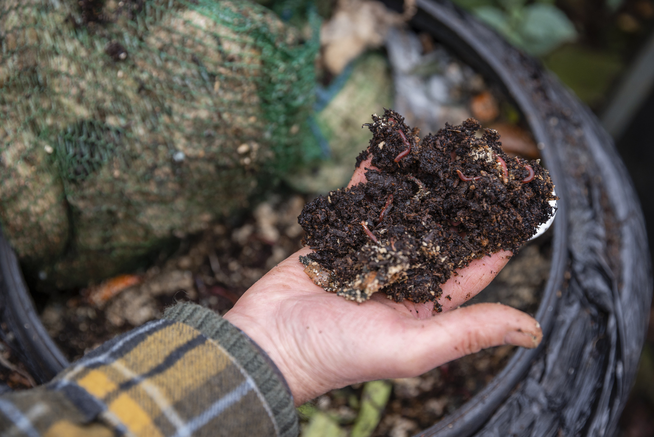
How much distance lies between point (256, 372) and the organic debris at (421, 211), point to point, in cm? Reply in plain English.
The straight-line distance between point (256, 372) and the organic debris at (421, 211) is 11.3 cm.

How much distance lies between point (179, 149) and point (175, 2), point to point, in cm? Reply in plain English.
The straight-line distance between point (179, 149) and point (175, 2) is 8.8 cm.

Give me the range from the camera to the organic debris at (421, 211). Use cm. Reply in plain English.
The camera is separated from the organic debris at (421, 211) by 25.1 cm.

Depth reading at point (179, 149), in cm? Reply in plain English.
The depth at point (179, 149) is 31.5 cm.

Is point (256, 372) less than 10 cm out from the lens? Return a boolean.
False

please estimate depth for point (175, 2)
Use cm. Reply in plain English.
Measured from the camera, point (175, 2) is 29.8 cm away.

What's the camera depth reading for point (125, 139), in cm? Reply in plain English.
Relative to the camera, point (125, 139) sits at a depth of 30.6 cm.

